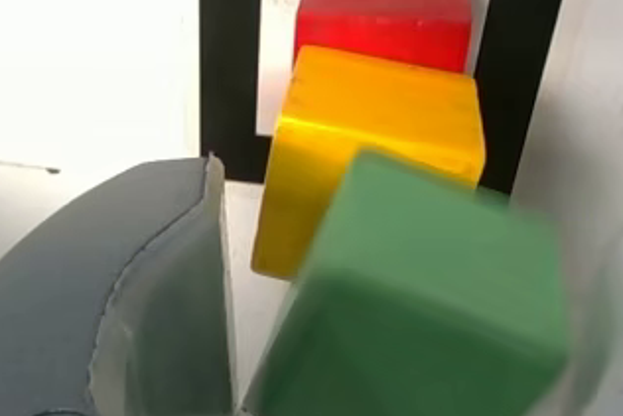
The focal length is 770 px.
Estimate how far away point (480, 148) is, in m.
0.148
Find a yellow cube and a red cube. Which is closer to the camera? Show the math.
Yellow cube: at (361, 144), depth ~ 14.8 cm
Red cube: at (385, 22), depth ~ 17.4 cm
Depths: 14.8 < 17.4
Answer: yellow cube
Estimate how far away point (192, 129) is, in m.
0.246
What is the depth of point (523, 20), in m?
0.205
